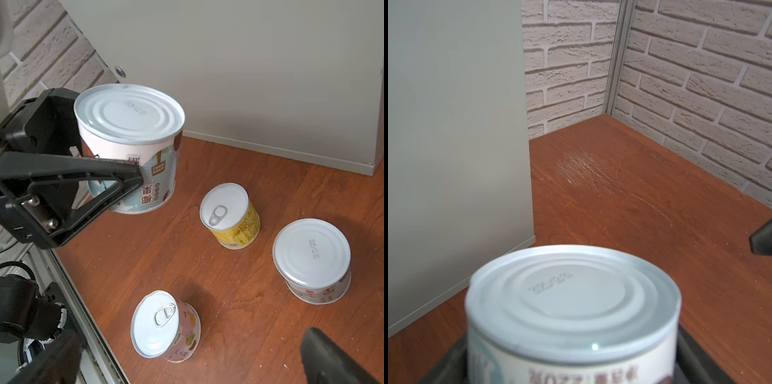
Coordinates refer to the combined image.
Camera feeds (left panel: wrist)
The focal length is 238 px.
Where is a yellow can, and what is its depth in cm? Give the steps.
Pixel: (229, 216)
Edges: (211, 189), (251, 242)
Size in pixels = √((251 - 211)² + (242 - 189)²) = 66 px
True size ≈ 9.7 cm
Depth = focal length · true size / size in pixels = 238 · 9.7 / 66 = 35.0 cm
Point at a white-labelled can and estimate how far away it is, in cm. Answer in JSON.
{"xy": [130, 146], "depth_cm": 14.4}
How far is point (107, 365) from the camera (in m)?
0.380
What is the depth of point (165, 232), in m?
0.463
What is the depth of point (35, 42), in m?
0.566
